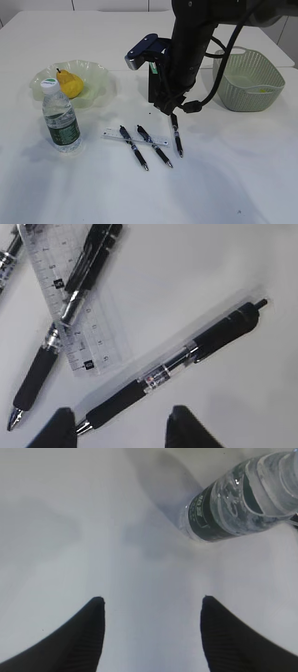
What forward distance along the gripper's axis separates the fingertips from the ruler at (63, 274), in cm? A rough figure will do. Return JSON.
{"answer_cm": 12}
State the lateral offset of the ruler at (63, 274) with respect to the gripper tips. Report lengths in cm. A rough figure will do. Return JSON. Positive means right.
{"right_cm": -3}
